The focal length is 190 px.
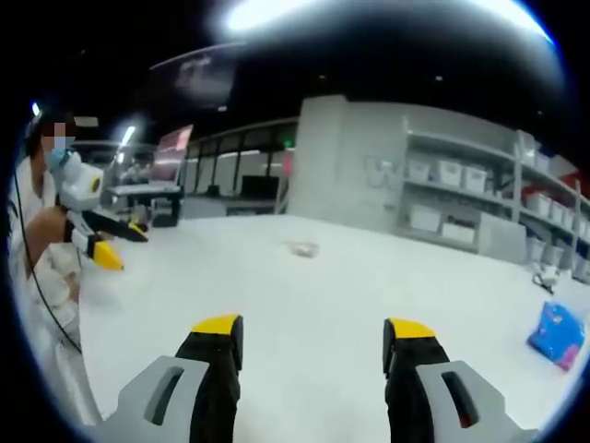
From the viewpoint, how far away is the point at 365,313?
252 millimetres

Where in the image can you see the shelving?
(479, 203)

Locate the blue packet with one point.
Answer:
(557, 336)

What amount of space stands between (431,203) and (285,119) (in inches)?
121.18

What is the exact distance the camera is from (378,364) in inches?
6.01

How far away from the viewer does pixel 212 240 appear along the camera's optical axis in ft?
1.64

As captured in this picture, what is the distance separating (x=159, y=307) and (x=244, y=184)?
361.4cm

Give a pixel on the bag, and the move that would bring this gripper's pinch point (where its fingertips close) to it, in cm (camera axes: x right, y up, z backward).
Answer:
[301, 248], offset (-2.9, 0.7, -36.4)

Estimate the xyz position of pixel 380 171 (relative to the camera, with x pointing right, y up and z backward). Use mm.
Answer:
(1047, 856, -2635)

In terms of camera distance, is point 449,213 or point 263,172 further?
point 263,172

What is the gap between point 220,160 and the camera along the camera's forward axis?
4158 millimetres

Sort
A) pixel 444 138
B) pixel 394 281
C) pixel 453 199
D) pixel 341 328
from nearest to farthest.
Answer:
pixel 341 328
pixel 394 281
pixel 444 138
pixel 453 199

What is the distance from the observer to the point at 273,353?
6.29 inches

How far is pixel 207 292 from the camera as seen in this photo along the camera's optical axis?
24.7 cm

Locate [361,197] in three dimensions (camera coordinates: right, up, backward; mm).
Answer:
(778, 477, -2763)

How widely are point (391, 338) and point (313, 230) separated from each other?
2.666 feet

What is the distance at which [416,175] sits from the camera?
79.29 inches

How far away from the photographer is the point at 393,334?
84 millimetres

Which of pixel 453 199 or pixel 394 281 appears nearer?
pixel 394 281

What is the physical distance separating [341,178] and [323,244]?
2.41 meters
